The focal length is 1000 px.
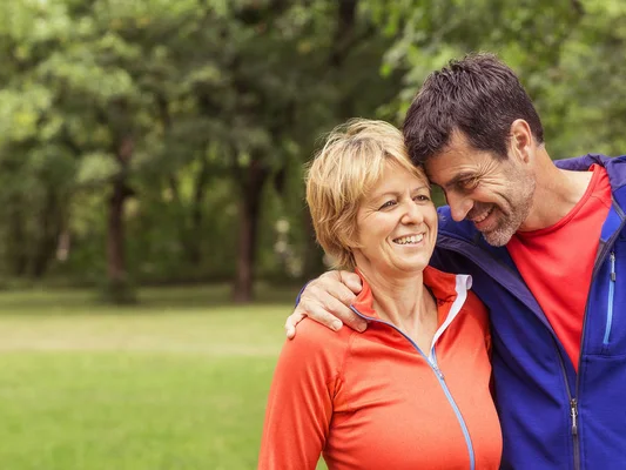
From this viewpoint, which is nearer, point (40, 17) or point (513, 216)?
point (513, 216)

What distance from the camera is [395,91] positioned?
29.3 meters

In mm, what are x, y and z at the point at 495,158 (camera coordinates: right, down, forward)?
(532, -225, 2915)

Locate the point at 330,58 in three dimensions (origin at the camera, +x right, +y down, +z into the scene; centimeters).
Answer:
(53, -536, 3026)

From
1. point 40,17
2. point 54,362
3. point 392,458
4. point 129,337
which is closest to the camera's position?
point 392,458

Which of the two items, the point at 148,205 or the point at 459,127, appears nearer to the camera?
the point at 459,127

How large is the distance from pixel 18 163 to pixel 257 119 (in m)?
6.67

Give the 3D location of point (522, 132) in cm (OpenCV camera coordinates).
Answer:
(62, -30, 295)

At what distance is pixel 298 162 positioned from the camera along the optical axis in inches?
1208

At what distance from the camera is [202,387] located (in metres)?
13.0

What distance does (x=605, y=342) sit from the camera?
2764 millimetres

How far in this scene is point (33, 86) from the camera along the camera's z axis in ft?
81.2

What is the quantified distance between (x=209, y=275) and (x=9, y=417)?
107 ft

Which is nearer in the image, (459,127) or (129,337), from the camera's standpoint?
(459,127)

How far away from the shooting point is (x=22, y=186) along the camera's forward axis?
85.4 feet

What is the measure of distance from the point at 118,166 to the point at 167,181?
4447mm

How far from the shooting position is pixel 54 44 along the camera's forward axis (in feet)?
84.7

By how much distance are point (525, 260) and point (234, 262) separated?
41.8m

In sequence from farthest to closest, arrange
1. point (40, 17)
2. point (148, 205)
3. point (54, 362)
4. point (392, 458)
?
1. point (148, 205)
2. point (40, 17)
3. point (54, 362)
4. point (392, 458)

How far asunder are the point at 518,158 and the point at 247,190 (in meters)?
27.8

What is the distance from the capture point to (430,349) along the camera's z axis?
283 centimetres

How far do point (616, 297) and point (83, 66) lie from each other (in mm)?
23345

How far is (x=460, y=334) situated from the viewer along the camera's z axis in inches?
115
